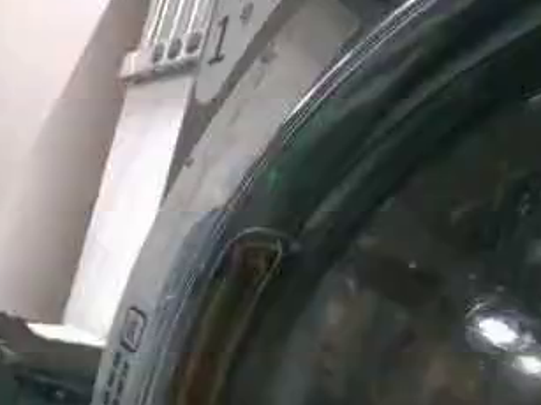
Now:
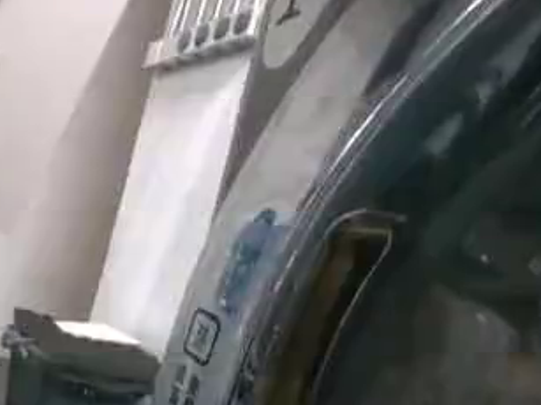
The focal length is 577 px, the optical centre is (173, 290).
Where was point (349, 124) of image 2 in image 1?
[241, 159]
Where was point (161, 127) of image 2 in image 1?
[134, 134]
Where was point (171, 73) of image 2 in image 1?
[145, 83]
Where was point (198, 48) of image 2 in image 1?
[171, 60]
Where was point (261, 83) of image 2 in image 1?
[193, 115]
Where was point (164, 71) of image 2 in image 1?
[139, 81]
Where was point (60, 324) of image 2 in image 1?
[32, 327]
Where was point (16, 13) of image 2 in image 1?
out of view
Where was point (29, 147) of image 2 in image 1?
[3, 153]
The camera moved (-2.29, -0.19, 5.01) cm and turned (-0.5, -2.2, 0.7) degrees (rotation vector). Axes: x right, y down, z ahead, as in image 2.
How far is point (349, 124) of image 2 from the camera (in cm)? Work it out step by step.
Match in image 1: (241, 159)
Lens distortion: small
Corrected for the turn = (241, 159) rotated by (0.5, 2.2, -0.7) degrees = (262, 152)
Parallax in x = 262 - 349 = -87 px
Pixels from centre = 262 - 173 = 89 px
Depth = (focal length · move right - pixels from centre · move ahead) / parallax = (577 · (-2.29) - 89 · 5.01) / (-87) = (-1321.33 - 445.89) / (-87) = -1767.22 / (-87) = 20.3 cm
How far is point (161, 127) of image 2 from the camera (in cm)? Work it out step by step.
Match in image 1: (134, 134)
Lens distortion: small
Corrected for the turn = (134, 134) rotated by (0.5, 2.2, -0.7) degrees = (154, 129)
Parallax in x = 154 - 161 = -7 px, too small to triangulate
Depth by eye ≈ 190.0 cm
